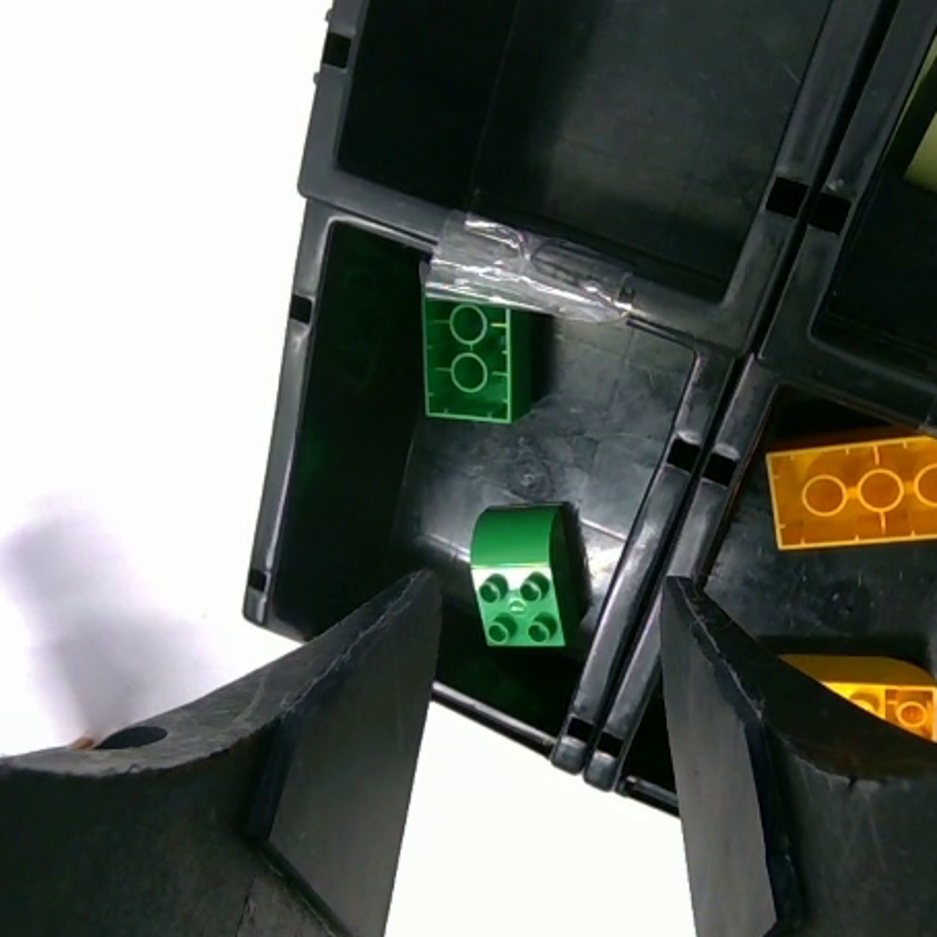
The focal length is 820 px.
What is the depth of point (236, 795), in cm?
6.5
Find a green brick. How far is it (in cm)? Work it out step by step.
Pixel: (473, 345)
Endpoints: (424, 361), (529, 361)
Span in pixels = 529 - 424 = 105 px
Actual span ≈ 3.5 cm
Depth = focal length · actual span / span in pixels = 820 · 3.5 / 105 = 27.3 cm
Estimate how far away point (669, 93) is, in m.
0.240
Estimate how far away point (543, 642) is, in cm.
29.1
